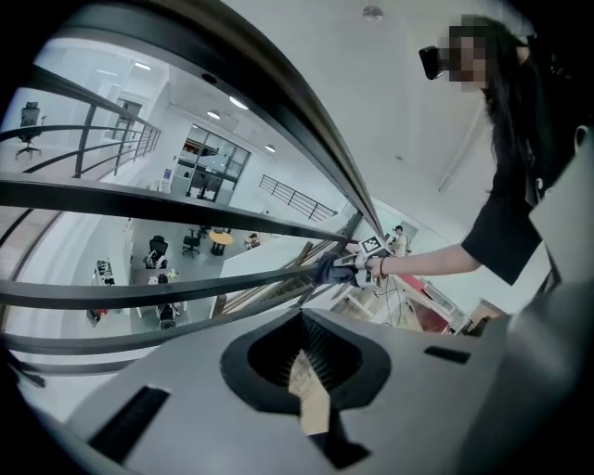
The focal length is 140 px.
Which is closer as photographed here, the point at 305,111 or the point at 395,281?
the point at 305,111

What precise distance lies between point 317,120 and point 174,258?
5684 mm

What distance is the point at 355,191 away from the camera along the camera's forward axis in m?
0.49

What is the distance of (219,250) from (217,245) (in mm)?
225

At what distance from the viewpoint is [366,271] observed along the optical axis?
42.6 centimetres

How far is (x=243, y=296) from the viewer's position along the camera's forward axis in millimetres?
2957

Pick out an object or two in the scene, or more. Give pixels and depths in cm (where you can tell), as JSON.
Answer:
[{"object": "handrail", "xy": [279, 84]}, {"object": "far-off cloth", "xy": [330, 270], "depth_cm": 53.0}]

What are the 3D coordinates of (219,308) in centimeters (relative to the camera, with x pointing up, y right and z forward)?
(-149.4, -171.2, 256.1)

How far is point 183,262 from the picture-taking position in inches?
155.23

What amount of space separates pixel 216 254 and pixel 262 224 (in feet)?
20.11

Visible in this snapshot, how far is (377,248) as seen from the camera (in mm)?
421

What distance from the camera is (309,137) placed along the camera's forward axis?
229 millimetres

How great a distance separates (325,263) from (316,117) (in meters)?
0.46

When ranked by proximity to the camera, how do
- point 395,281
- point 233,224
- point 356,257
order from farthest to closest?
point 395,281 > point 356,257 > point 233,224

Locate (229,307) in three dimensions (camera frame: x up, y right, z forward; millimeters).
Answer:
(-1563, -1585, 2781)

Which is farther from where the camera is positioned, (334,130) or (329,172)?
(329,172)

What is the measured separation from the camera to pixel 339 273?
0.51 meters

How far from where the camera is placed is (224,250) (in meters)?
5.85
